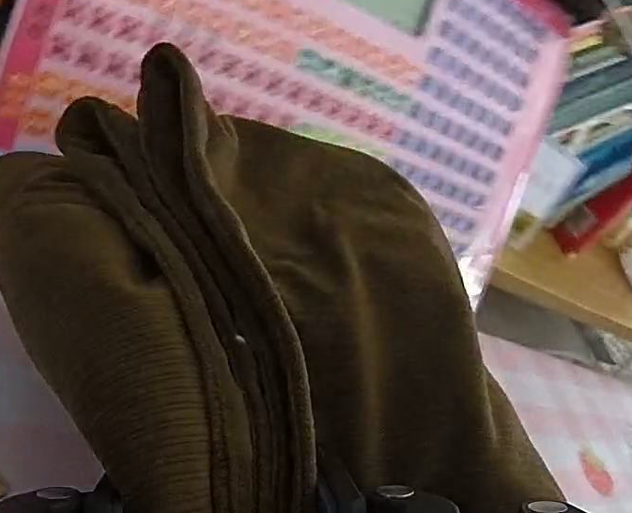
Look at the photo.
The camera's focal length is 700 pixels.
Judging by eye, the spot at pixel 381,42 is three hundred thirty-six millimetres from the camera.
The distance from the spot at pixel 603,503 to the spot at pixel 47,59 is four hundred fourteen millimetres.
The spot at pixel 133,53 appears at a camera distance of two hundred seventy-one millimetres.
Between the spot at pixel 133,53 and the spot at pixel 254,334, the distance is one hundred seventy-eight millimetres.
When the spot at pixel 254,334 and the spot at pixel 47,59 are compared by distance to the camera, the closer is the spot at pixel 254,334.
For the spot at pixel 87,38 versus the spot at pixel 617,373, the deeper object is the spot at pixel 617,373.
Measured from the camera, the spot at pixel 603,503 is four hundred eighteen millimetres away.
From the spot at pixel 617,373 to the spot at pixel 381,42 it is four hundred thirty-three millimetres.
